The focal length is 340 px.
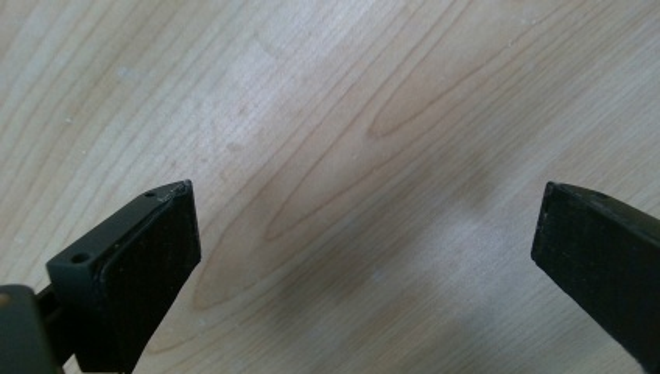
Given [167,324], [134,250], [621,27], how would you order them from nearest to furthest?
[134,250] → [621,27] → [167,324]

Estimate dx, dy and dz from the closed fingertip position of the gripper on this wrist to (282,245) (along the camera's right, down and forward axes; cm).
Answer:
(-2.6, 1.3, 0.5)

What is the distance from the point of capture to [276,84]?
4.25 inches

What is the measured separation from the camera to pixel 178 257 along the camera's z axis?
3.11 inches

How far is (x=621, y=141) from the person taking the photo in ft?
0.34

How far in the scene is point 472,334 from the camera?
0.400ft

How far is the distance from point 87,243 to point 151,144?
0.06m

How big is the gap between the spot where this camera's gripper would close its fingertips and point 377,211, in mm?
6

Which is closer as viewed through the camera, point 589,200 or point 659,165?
point 589,200

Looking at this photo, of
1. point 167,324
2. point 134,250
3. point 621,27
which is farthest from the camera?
point 167,324

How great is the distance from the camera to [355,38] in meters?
0.10

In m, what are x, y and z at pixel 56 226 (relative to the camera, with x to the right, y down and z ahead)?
(-0.101, 0.015, 0.124)

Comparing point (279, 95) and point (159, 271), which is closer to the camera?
point (159, 271)

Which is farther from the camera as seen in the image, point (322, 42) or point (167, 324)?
point (167, 324)

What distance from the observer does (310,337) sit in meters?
0.13

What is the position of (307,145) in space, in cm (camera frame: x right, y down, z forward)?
(-0.7, -1.4, 11.1)

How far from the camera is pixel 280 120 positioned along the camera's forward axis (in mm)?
110

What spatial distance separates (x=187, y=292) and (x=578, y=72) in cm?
15.0

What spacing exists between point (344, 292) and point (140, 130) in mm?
90

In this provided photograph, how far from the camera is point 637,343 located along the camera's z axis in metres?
0.06

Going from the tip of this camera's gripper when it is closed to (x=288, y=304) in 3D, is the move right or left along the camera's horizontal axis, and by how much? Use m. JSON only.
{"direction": "left", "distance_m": 0.025}

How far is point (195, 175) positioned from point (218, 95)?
2.8 cm

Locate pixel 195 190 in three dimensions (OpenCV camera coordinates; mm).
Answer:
(-47, 1, 117)

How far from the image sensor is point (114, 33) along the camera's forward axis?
0.357 feet

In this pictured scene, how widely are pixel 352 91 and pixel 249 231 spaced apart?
59mm

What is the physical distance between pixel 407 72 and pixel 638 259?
73 millimetres

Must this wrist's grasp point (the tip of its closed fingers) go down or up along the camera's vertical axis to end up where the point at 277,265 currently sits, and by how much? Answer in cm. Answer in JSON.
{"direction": "down", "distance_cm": 2.0}
